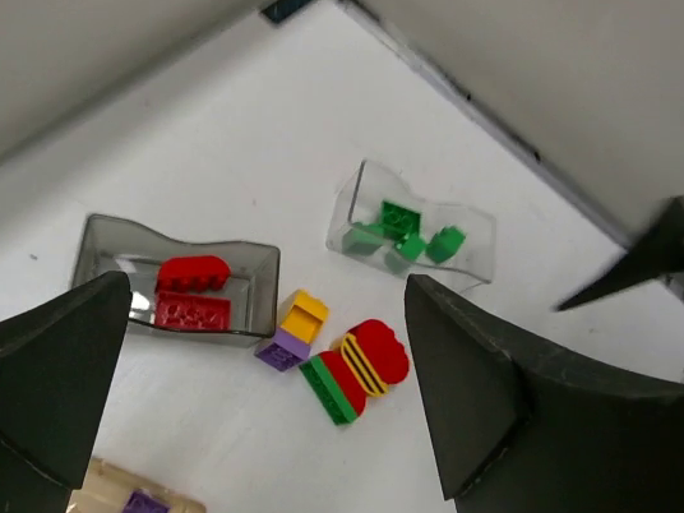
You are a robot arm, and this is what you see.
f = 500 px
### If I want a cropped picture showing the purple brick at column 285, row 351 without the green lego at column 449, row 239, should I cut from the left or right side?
right

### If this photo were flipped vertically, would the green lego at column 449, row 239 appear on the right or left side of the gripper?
right

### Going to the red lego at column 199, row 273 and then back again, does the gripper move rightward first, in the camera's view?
no

